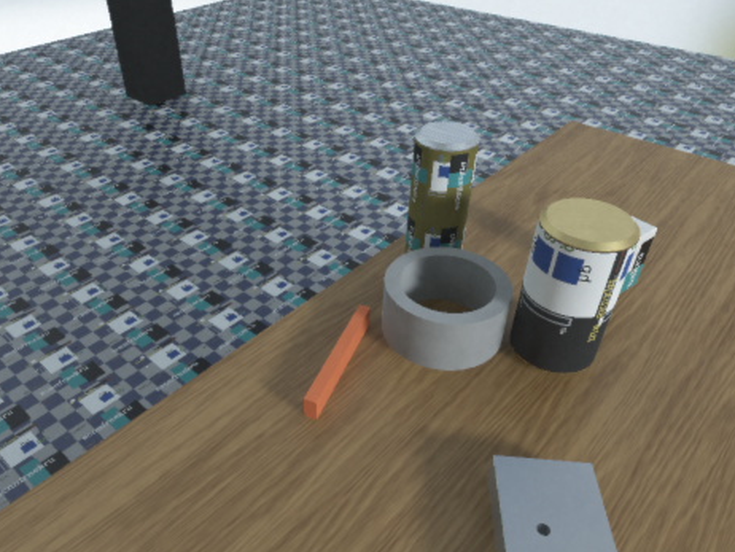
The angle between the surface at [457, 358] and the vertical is 0°.
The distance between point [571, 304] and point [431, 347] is 10 cm.
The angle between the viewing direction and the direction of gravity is 53°.
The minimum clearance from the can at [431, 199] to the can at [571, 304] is 8 cm.
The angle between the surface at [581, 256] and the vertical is 1°.
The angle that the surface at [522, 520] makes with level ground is 0°.
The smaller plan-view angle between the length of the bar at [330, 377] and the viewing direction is 18°.
